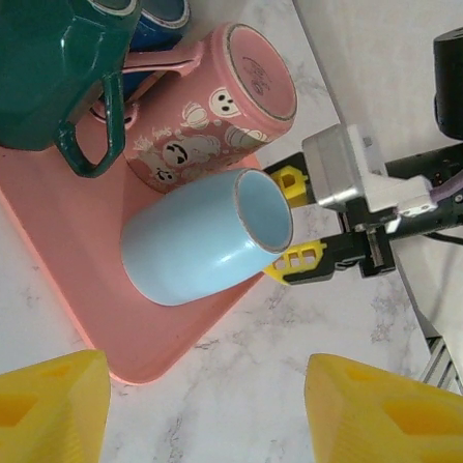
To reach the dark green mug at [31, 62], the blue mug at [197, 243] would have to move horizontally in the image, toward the left.
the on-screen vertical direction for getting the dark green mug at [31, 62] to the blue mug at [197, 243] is down
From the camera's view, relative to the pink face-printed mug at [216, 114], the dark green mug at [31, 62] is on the left.
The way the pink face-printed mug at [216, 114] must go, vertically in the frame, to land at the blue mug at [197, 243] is down.
